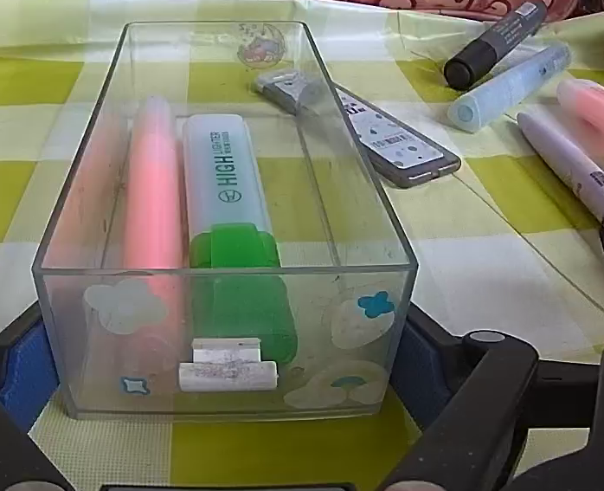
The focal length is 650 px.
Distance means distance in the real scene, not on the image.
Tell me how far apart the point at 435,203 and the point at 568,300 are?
0.203ft

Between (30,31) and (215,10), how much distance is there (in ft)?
0.319

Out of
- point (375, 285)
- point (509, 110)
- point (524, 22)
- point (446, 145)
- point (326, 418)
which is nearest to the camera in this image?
point (375, 285)

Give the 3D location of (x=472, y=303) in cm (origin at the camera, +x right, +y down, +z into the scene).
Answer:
(4.9, 1.7, 18.1)

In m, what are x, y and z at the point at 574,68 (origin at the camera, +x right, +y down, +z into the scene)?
(0.168, -0.101, 0.359)

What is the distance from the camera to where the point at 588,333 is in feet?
0.558

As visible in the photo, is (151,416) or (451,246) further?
(451,246)

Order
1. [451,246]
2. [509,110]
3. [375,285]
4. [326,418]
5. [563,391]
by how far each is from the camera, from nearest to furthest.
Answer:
[563,391] < [375,285] < [326,418] < [451,246] < [509,110]

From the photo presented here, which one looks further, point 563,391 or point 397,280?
point 397,280

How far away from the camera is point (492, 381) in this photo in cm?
8.9

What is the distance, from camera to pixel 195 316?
121mm

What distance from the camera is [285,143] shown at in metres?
0.252

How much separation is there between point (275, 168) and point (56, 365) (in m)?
0.129

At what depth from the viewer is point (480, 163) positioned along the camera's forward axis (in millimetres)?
250

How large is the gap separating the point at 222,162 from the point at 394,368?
0.097 meters

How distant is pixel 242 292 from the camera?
0.391 feet

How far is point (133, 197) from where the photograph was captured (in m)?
0.187

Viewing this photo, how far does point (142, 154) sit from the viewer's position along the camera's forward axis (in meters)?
0.205

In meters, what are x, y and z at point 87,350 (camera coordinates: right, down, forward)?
(-0.042, 0.022, 0.123)

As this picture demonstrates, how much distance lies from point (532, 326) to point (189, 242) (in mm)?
98

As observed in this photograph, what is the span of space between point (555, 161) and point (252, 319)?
6.65 inches

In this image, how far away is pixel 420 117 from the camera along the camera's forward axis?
285mm

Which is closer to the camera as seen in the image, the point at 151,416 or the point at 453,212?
the point at 151,416
